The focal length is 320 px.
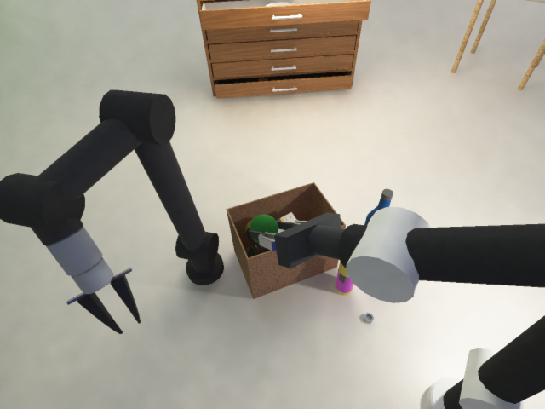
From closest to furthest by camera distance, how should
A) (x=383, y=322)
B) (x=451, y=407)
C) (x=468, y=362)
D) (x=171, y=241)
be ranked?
(x=468, y=362) < (x=451, y=407) < (x=383, y=322) < (x=171, y=241)

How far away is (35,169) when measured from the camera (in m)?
1.491

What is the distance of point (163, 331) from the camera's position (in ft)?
3.108

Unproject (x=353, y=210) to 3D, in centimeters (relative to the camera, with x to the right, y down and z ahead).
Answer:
(31.9, 2.2, 125.8)

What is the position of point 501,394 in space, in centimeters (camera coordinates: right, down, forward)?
(41.6, 34.6, 58.3)

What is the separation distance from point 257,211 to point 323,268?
28.5cm

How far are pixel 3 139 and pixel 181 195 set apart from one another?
5.011 feet

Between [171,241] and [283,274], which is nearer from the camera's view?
[283,274]

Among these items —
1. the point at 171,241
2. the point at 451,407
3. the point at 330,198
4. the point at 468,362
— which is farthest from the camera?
the point at 330,198

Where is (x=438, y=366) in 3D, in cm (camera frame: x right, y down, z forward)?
(44.6, 43.5, 85.9)

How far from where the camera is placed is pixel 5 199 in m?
0.537

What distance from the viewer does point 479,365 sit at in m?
0.649

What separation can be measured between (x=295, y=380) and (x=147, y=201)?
887 mm

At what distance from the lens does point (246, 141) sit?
159.3 cm

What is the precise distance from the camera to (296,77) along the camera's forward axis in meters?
2.012

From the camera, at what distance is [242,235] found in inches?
42.95

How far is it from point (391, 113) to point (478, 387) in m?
1.416

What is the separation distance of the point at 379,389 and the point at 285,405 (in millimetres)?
244

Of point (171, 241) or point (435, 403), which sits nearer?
point (435, 403)

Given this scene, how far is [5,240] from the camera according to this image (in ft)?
3.952

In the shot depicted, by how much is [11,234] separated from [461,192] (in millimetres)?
1775

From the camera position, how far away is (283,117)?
68.52 inches

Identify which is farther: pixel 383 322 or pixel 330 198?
pixel 330 198
